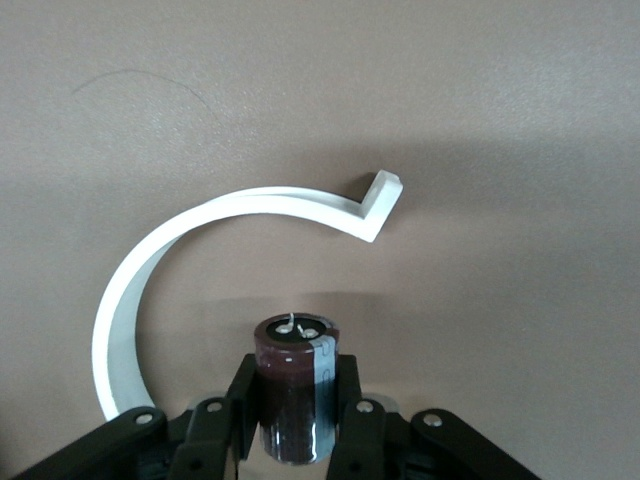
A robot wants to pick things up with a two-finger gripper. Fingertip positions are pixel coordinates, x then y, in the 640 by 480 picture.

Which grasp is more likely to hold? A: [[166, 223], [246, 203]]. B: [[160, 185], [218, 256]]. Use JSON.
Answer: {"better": "B", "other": "too_narrow"}

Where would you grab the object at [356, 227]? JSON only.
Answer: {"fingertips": [[161, 195], [211, 250]]}

